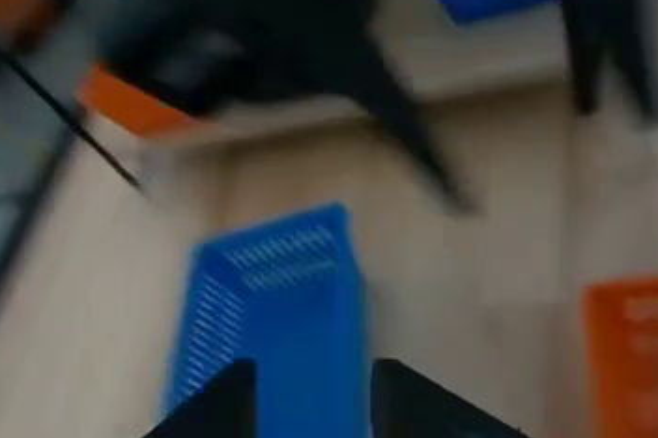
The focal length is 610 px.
Give the lateral move that would center the gripper on the blue basket at (x=273, y=300).
left 0.007 metres
By how much should the gripper move forward to bring its tips level with the blue basket at (x=273, y=300)?
(A) 1.074 metres
(B) 0.305 metres
(C) 0.706 metres
(D) 0.464 metres
B
